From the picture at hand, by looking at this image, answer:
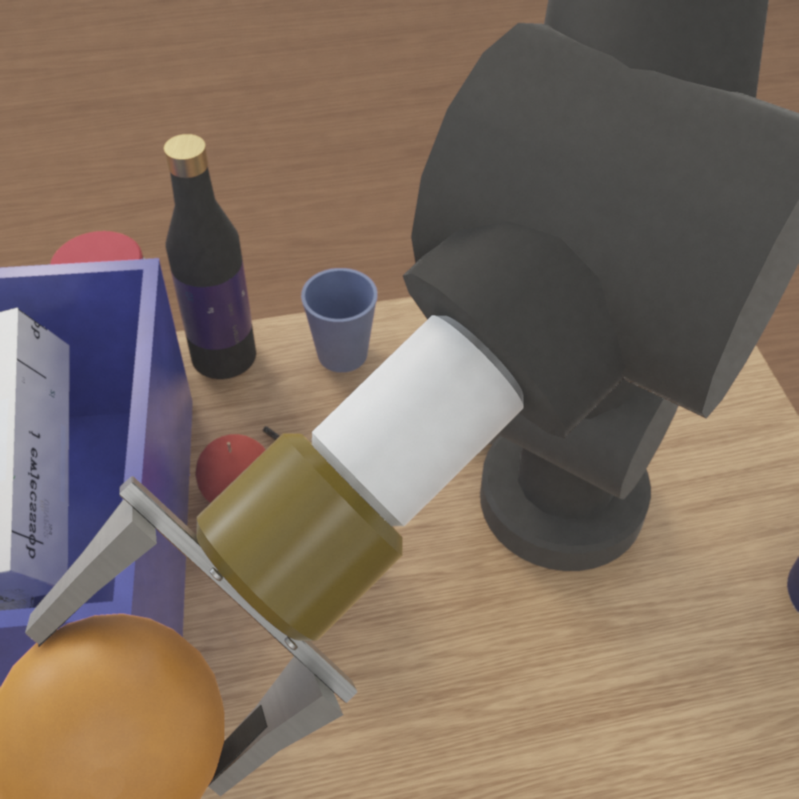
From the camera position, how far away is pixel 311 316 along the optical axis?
2.837ft

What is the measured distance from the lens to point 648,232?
0.30 meters

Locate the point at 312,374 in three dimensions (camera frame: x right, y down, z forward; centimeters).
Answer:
(-7.9, -2.3, 91.9)

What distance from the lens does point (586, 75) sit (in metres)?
0.32

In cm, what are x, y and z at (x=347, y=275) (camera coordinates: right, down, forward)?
(-4.6, -11.0, 89.8)

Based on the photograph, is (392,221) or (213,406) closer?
(213,406)

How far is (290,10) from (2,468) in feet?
8.31

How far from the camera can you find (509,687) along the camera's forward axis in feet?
2.39

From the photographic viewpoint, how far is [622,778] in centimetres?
68.9

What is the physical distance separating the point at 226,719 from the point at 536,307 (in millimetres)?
502

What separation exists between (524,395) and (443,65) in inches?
101.09

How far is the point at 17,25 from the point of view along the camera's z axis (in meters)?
2.86

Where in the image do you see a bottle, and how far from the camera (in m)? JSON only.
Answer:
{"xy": [207, 267], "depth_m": 0.809}

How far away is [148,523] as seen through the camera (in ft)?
1.06

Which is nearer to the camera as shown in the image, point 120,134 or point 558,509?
point 558,509

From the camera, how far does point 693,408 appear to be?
0.33 metres

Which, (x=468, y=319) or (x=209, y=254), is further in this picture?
(x=209, y=254)

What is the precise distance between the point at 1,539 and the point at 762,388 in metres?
0.65
